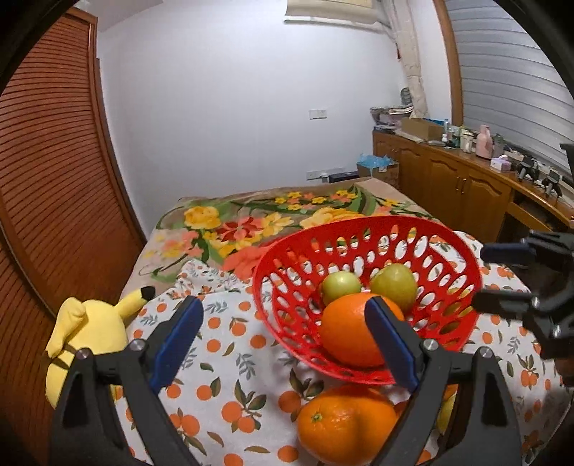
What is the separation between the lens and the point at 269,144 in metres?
1.914

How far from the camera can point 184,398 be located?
0.189 m

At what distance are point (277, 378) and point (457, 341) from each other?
0.192 meters

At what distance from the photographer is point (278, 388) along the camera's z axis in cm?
20.1

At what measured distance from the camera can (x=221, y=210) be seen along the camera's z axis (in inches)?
47.03

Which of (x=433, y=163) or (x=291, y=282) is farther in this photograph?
(x=433, y=163)

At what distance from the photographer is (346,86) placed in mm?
1690

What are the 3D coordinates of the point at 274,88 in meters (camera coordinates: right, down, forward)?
(-0.090, -1.322, 1.620)

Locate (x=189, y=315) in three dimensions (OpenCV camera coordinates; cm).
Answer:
(-4.6, 3.7, 9.4)

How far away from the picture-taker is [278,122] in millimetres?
1809

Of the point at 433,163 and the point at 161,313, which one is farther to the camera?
the point at 433,163

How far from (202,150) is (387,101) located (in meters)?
1.954

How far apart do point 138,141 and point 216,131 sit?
777 mm

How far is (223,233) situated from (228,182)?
114.0 cm

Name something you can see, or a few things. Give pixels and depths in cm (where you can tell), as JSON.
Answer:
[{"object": "yellow plush toy", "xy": [90, 330]}, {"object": "big orange", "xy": [344, 423]}, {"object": "red basket", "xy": [359, 229], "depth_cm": 30.7}]

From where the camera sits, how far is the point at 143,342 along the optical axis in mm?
67

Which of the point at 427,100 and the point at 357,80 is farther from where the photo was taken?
the point at 357,80

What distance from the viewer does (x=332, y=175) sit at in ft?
7.117
